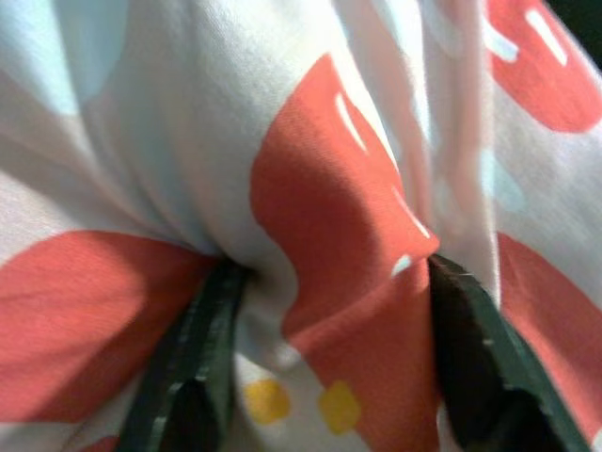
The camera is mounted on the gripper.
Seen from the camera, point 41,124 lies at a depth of 7 centimeters.
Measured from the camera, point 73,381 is 8 centimeters away.
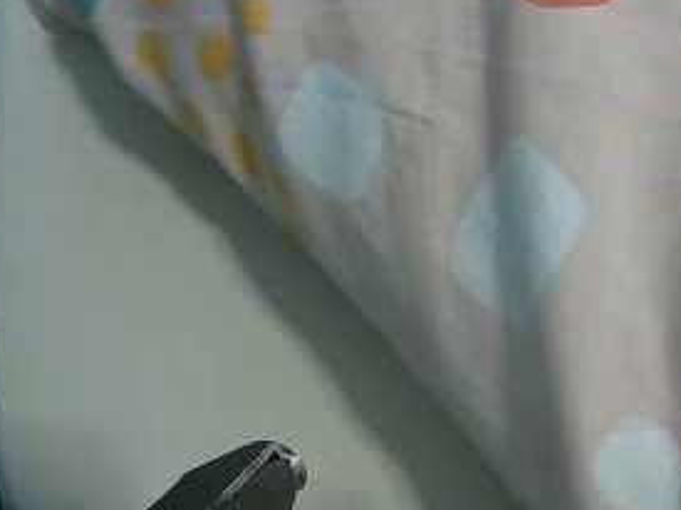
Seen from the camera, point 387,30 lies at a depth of 27 centimeters.
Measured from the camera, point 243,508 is 10 centimeters away.
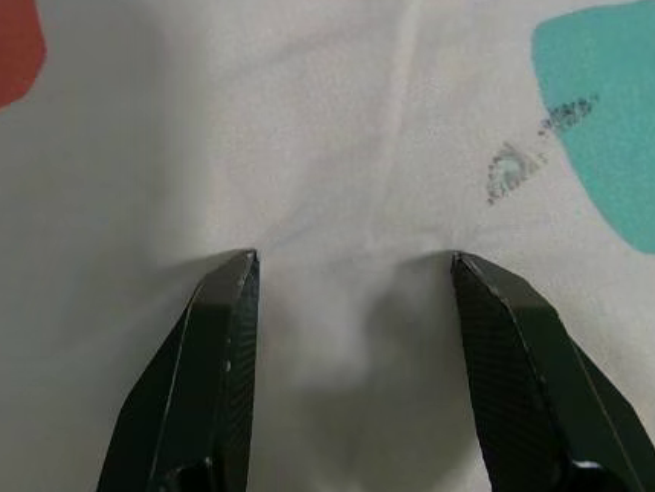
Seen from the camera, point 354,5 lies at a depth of 12 centimeters.
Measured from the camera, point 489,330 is 10 centimeters away.
